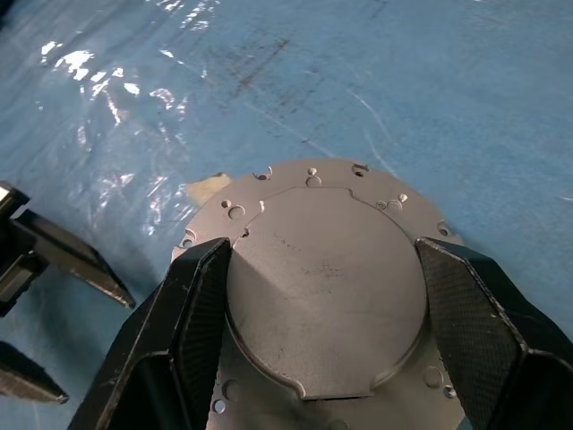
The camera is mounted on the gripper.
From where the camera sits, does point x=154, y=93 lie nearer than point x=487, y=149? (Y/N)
N

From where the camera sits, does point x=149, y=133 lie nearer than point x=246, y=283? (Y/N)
N

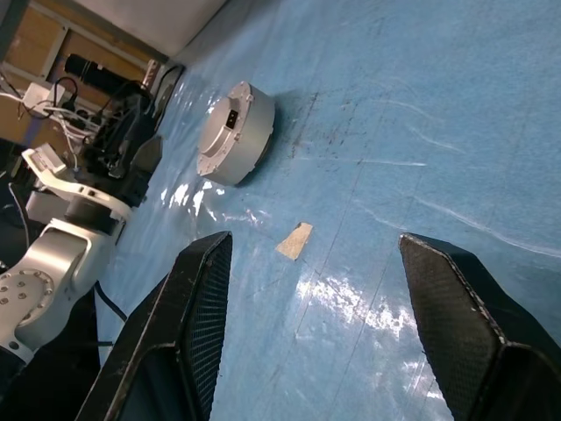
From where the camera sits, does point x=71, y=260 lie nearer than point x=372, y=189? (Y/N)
N

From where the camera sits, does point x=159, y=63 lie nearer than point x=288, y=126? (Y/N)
N

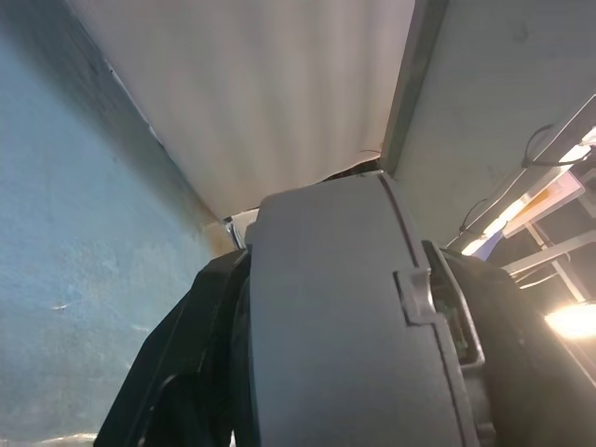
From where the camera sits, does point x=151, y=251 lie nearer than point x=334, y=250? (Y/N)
N

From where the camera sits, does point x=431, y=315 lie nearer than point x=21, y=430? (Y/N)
Y

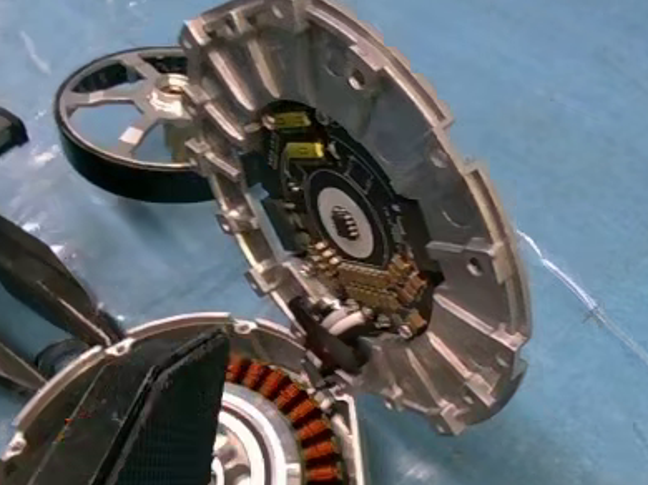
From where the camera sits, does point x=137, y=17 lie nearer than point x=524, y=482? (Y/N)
N

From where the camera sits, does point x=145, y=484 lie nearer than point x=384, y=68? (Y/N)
Y

